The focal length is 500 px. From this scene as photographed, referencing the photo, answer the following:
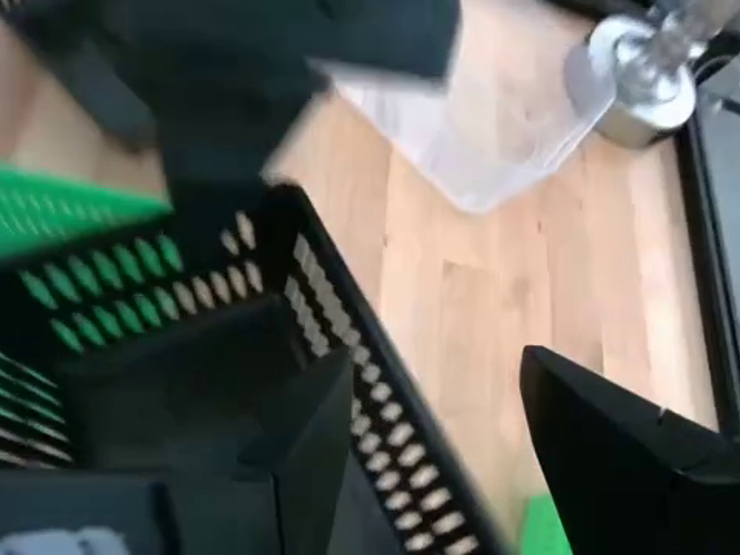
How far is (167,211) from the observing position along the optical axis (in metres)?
0.16

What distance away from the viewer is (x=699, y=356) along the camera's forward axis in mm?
408

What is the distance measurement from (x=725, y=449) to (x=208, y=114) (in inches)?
5.40

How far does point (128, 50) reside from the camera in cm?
12.1

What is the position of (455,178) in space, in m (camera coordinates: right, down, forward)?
(0.067, -0.077, 0.387)

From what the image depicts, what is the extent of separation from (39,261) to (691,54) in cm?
49.2

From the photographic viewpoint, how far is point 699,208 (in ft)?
1.46

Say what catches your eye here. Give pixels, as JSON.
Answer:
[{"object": "slotted wall", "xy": [353, 384]}]

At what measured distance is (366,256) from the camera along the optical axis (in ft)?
1.12

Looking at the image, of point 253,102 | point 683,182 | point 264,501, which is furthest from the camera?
point 683,182

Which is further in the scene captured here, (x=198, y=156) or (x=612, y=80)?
(x=612, y=80)

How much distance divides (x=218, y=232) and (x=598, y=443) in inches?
5.28

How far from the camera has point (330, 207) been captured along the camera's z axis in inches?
13.61

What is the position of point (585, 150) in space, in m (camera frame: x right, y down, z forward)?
(0.194, -0.115, 0.443)

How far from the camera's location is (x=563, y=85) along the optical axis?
460 millimetres

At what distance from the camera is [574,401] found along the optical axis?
0.08 metres

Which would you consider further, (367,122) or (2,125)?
(367,122)

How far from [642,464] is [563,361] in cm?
3.3
